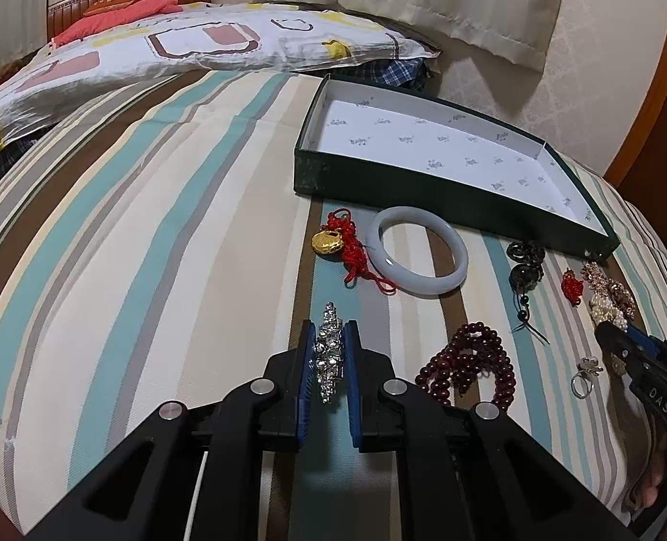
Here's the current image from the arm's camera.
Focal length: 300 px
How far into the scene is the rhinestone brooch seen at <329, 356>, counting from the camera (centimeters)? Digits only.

11.7

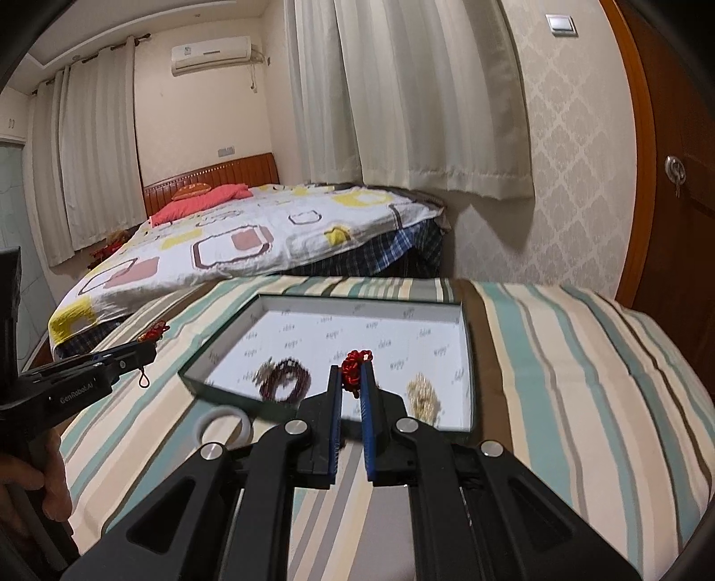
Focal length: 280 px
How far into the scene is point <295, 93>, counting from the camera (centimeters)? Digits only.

142.2

